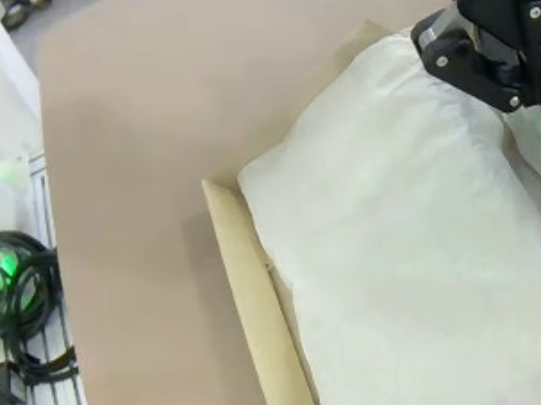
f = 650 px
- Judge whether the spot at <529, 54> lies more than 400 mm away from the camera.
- No
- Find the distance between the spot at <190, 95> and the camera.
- I'd say 777 mm.
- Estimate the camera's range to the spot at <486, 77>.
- The spot at <486, 77> sits about 277 mm away.
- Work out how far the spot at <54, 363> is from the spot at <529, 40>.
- They're about 690 mm apart.
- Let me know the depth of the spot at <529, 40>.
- 252 mm from the camera.
